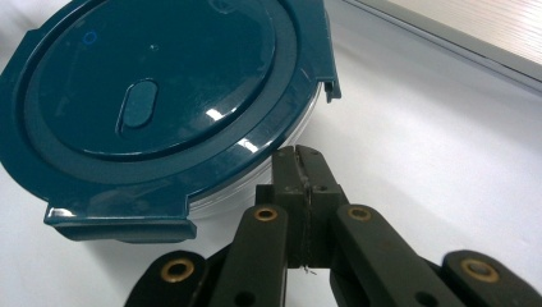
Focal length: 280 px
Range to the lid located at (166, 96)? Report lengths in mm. Approximately 113 millimetres.
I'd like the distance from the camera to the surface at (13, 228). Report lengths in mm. Estimated at 168 millimetres.
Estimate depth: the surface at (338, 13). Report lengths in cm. Around 22.4 centimetres.
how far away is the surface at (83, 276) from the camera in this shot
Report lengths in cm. Looks like 15.1 centimetres.
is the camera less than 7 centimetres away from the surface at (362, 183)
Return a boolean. false
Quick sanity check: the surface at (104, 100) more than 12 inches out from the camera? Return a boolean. false
